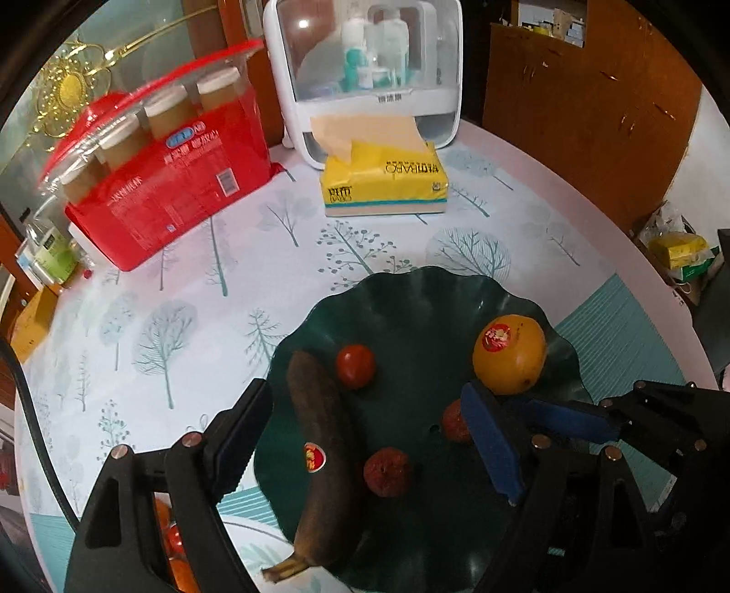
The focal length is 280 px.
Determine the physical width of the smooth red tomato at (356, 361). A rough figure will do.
3cm
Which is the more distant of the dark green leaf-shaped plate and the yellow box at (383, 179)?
The yellow box
